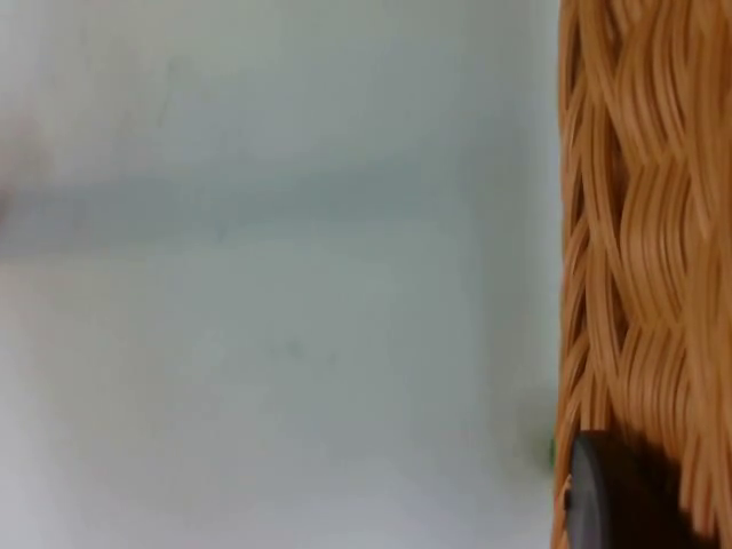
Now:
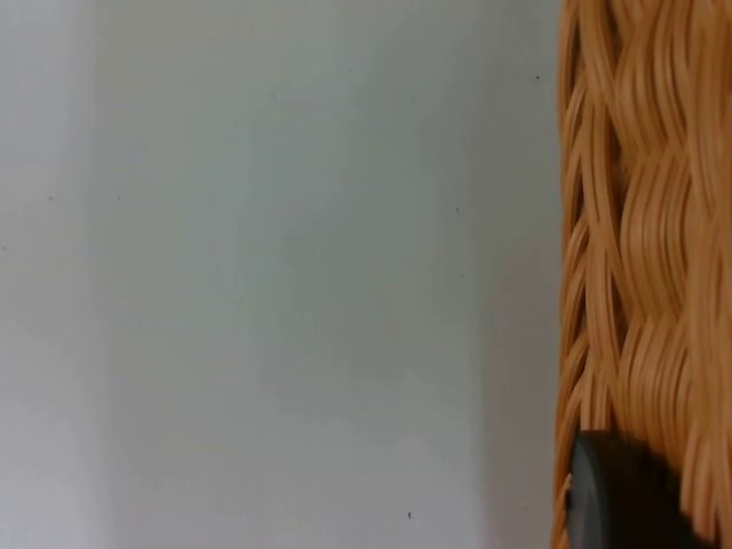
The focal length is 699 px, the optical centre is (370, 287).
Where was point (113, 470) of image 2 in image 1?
out of view
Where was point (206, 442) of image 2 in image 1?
out of view
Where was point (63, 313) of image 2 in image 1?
out of view
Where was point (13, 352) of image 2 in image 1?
out of view
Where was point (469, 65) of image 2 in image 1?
[157, 365]
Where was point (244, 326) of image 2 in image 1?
out of view
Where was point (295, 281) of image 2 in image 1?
out of view
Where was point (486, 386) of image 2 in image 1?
out of view
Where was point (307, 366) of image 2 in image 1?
out of view
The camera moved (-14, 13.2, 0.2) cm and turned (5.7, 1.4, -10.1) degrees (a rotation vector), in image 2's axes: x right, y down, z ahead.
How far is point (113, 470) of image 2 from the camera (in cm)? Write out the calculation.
In image 1: out of view, so can't triangulate
Depth ≈ 22.2 cm
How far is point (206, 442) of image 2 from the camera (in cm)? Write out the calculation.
In image 1: out of view, so can't triangulate
Depth ≈ 23.4 cm
